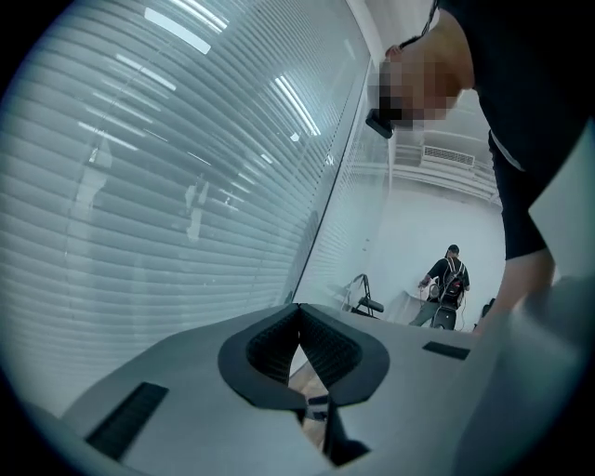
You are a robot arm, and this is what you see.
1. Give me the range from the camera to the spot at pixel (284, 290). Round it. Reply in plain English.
It's about 43 centimetres away.
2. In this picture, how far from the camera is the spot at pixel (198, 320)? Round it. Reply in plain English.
22 centimetres from the camera.
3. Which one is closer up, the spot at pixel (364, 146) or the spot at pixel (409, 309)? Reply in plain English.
The spot at pixel (364, 146) is the nearer one.
